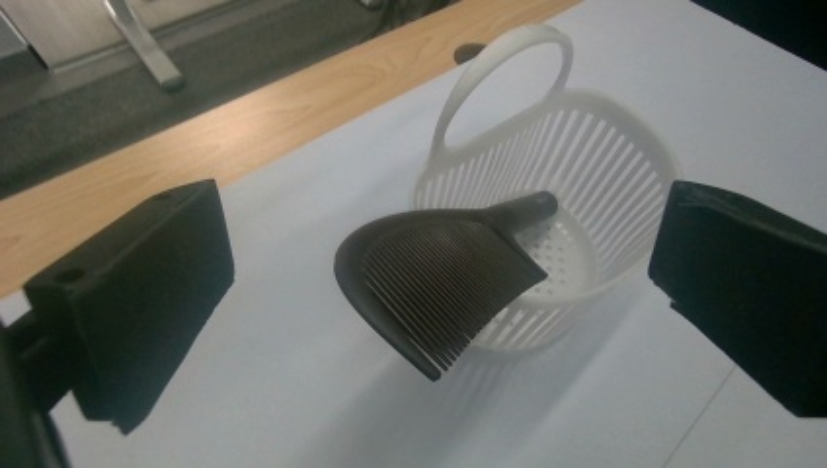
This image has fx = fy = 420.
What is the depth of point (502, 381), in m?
0.237
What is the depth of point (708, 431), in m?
0.229
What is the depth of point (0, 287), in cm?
27.0
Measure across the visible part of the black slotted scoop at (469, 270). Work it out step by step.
Physical size ≈ 4.8 cm
Edge pixels: (415, 211), (504, 307)
Size in pixels = √((504 − 415)² + (307 − 211)²) = 131 px
